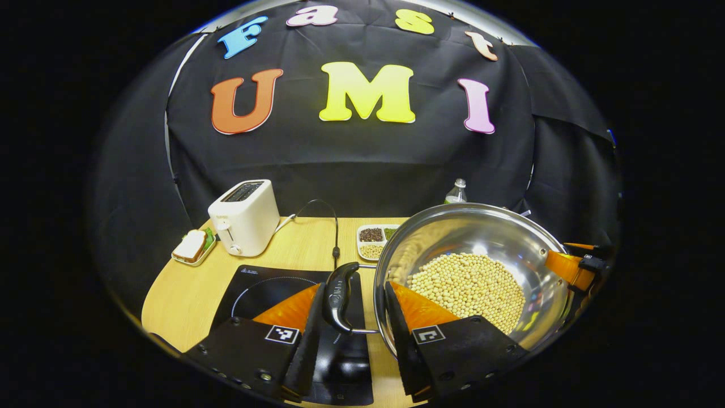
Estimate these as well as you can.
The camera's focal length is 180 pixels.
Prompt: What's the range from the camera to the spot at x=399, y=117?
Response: around 55.4 cm

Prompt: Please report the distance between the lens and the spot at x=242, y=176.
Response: around 59.0 cm

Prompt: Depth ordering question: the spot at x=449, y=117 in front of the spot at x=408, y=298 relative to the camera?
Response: no

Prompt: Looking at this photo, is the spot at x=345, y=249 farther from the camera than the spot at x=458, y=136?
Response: no

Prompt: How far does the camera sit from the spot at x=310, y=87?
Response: around 48.1 cm

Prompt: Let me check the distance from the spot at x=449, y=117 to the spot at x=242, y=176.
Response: around 83.1 cm

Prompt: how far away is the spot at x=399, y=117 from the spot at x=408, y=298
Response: around 62.9 cm

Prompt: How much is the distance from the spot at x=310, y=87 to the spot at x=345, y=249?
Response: around 61.1 cm

